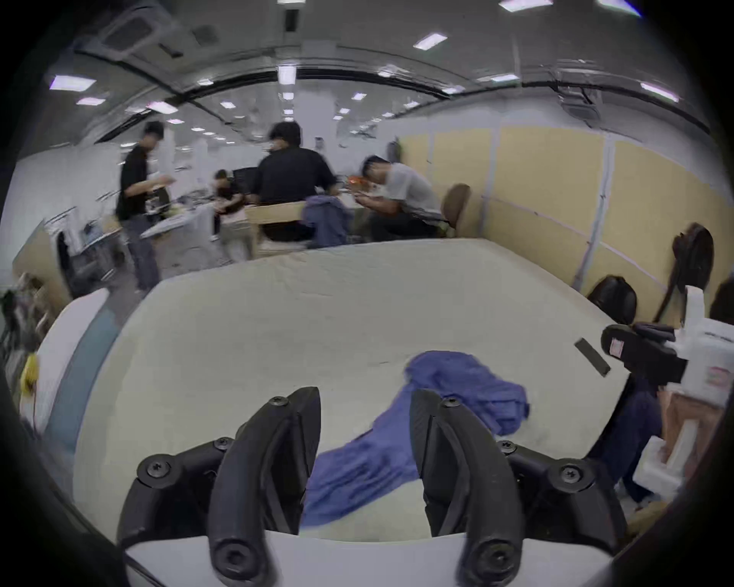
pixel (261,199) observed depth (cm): 109.1
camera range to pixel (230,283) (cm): 74.6
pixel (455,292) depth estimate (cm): 72.2
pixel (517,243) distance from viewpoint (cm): 136.5
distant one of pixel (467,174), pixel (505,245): pixel (467,174)
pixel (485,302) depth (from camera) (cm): 67.7
